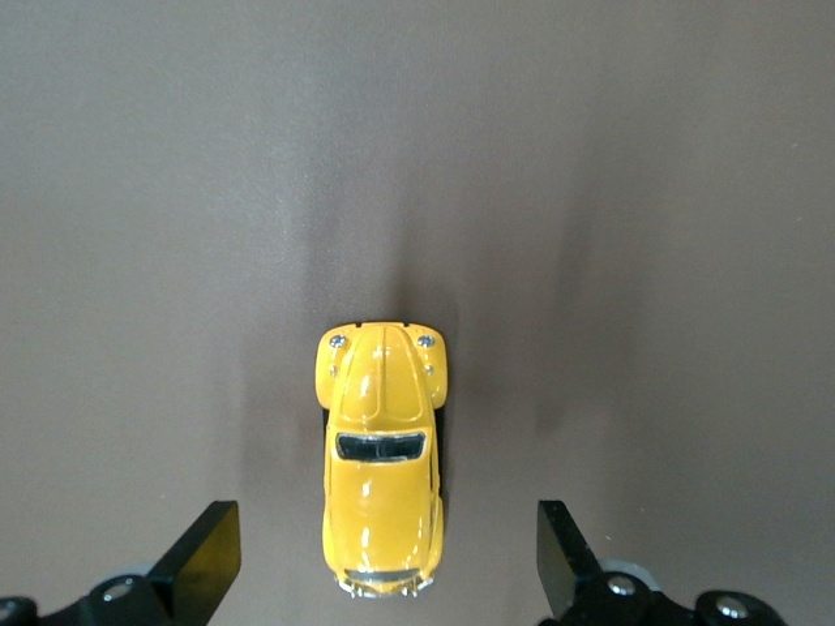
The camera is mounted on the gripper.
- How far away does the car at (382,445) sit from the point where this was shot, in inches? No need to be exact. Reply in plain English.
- The car at (382,445) lies at roughly 7 in from the camera.
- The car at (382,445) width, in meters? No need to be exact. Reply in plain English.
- For the car at (382,445), the width is 0.04 m.
